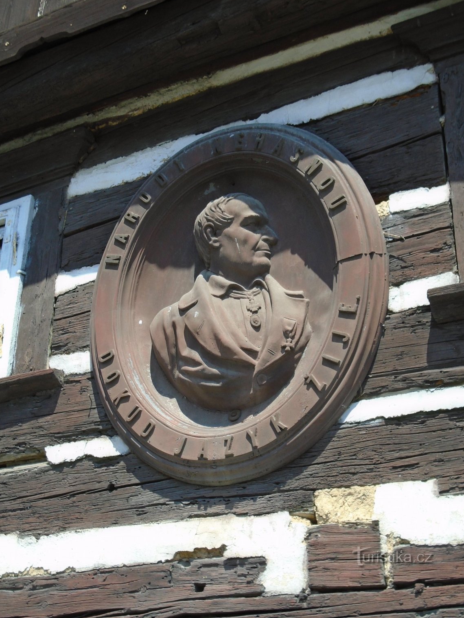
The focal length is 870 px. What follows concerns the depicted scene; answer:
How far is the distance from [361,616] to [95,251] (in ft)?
7.70

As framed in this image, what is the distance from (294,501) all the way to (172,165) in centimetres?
187

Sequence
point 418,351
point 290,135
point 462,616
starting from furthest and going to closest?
point 290,135, point 418,351, point 462,616

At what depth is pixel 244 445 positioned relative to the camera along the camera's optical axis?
3.61m

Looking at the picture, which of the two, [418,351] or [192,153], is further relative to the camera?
[192,153]

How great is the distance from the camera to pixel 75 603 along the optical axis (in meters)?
3.66

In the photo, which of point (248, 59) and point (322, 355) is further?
point (248, 59)

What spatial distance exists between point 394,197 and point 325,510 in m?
1.42

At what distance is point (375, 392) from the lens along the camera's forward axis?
353cm

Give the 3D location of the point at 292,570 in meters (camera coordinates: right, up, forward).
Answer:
(0.23, -1.01, 3.33)

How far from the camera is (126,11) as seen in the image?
4542mm

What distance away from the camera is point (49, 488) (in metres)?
4.06

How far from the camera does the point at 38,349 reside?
4438 mm

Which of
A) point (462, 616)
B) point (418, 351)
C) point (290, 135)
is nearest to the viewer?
point (462, 616)

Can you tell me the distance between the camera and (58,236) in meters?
4.72

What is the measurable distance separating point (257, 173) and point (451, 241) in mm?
1105

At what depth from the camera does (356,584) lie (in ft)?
10.5

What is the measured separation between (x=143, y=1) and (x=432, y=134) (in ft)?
5.58

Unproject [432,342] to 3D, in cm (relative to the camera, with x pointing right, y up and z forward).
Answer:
(81, -14, 351)

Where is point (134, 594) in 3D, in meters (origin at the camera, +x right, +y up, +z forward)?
(-0.40, -1.17, 3.55)

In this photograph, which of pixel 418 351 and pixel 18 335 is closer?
pixel 418 351

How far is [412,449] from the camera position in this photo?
11.0ft

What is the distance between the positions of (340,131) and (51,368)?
1825 millimetres
